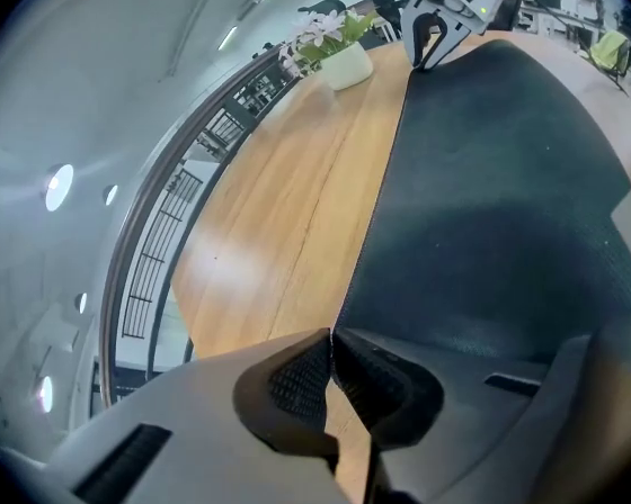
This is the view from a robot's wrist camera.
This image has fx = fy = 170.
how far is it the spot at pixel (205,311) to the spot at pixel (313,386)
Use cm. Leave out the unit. 23.4
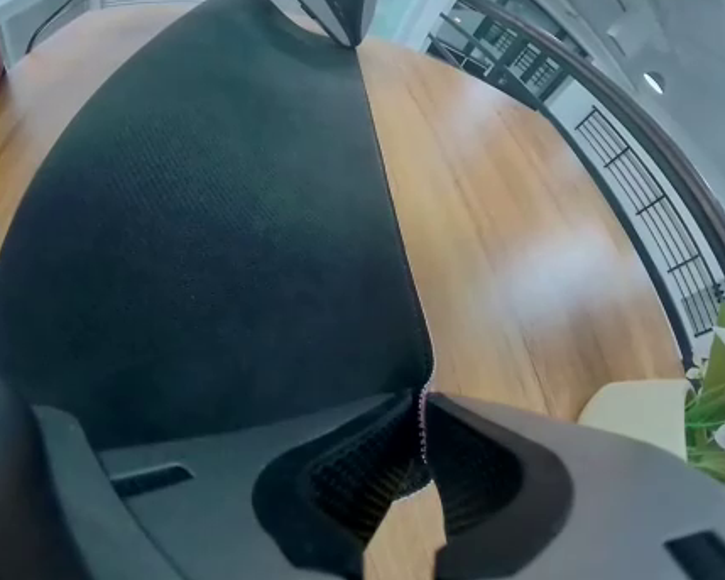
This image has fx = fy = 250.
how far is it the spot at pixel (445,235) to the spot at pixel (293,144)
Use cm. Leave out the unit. 11.7
